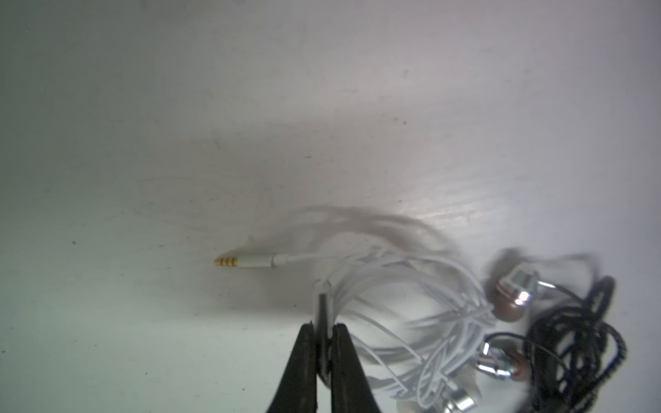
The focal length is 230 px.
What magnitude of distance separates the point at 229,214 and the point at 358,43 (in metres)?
0.07

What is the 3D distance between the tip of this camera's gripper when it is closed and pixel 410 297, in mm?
39

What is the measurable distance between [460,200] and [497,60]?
42mm

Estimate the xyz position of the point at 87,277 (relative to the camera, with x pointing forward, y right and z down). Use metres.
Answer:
(0.108, -0.112, 0.033)

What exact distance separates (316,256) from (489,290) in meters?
0.07

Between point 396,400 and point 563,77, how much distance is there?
146 millimetres

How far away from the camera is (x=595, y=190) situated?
80mm

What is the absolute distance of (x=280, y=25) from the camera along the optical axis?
7.0cm

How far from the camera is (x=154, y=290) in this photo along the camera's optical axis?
0.11 metres

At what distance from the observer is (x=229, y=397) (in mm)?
131

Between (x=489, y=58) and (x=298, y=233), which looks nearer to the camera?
(x=489, y=58)

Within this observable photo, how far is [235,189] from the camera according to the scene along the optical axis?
0.09 metres

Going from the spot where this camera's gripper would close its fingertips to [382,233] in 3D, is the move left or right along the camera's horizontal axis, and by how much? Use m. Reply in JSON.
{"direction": "right", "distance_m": 0.022}

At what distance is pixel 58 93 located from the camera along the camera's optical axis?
0.267 ft

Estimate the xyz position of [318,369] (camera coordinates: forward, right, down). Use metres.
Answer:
(0.085, -0.003, 0.057)

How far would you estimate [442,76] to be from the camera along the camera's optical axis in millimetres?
71

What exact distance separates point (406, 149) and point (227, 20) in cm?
6.8

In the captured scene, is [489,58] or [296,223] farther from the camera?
[296,223]

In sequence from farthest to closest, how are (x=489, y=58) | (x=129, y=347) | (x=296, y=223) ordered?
(x=129, y=347), (x=296, y=223), (x=489, y=58)

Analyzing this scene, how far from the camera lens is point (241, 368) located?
12.2 centimetres

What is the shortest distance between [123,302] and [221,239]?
65mm

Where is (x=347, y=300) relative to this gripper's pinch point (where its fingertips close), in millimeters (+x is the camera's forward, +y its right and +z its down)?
(5, 9, -11)

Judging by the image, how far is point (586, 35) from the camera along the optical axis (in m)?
0.07

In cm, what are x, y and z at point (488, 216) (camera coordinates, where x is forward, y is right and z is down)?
(8.6, 6.0, 0.4)

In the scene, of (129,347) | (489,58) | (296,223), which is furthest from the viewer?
(129,347)

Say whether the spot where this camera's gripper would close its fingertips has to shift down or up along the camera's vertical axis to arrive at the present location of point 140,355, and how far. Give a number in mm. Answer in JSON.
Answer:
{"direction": "down", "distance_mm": 26}
